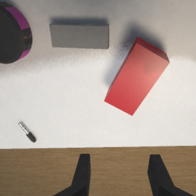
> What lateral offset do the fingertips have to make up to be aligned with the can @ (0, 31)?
Should be 16 cm left.
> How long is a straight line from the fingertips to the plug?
roughly 33 cm
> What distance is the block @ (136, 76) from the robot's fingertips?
It's 16 cm.
